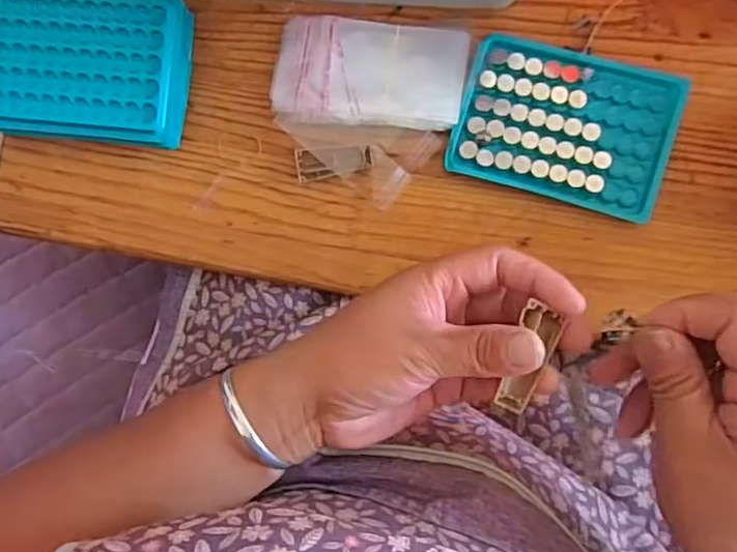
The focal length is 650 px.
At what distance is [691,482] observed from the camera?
0.905ft

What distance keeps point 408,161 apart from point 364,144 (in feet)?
0.102

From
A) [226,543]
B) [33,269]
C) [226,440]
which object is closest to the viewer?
[226,543]

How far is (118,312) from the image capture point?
1.755 ft

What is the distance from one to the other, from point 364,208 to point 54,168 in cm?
21.9

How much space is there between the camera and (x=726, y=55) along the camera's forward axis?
43.9cm

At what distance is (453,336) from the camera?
0.293 meters

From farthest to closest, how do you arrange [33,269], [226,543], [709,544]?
[33,269] → [709,544] → [226,543]

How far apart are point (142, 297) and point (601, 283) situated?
0.359 meters

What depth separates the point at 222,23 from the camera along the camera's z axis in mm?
450

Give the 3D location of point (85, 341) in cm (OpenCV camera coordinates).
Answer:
(-23.6, 5.4, 52.7)

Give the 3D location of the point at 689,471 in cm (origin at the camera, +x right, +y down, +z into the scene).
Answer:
(13.1, 8.1, 27.6)

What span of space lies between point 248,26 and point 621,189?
0.269 meters

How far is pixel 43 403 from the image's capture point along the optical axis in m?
0.516

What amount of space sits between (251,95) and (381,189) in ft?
0.363

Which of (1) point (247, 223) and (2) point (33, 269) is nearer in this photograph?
(1) point (247, 223)

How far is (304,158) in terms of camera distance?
0.435m

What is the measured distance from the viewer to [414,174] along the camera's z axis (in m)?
0.435

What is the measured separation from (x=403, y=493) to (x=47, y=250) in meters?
0.383

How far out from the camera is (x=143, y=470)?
30.3 centimetres

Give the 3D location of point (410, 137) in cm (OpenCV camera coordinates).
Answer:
(2.7, -9.0, 43.3)

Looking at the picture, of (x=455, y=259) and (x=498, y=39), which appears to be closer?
(x=455, y=259)

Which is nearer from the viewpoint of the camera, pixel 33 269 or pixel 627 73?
pixel 627 73
